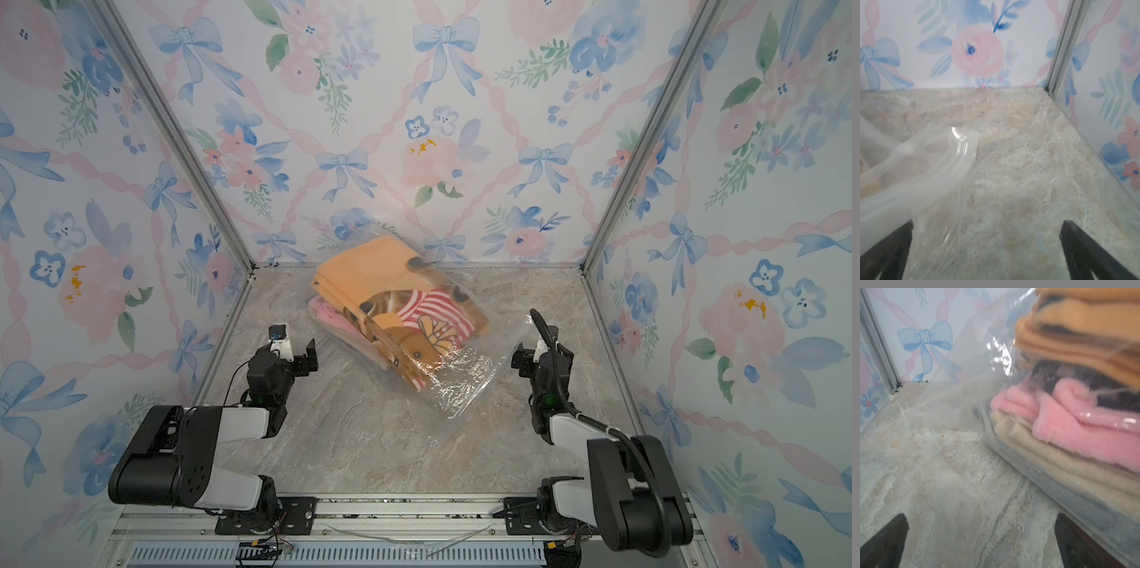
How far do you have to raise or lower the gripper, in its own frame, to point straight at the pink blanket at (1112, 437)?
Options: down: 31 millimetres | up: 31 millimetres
up: 31 millimetres
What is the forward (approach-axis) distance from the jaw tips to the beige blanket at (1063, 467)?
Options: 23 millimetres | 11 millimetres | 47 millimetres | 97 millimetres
47 millimetres
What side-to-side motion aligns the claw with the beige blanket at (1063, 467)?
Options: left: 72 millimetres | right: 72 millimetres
right: 72 millimetres
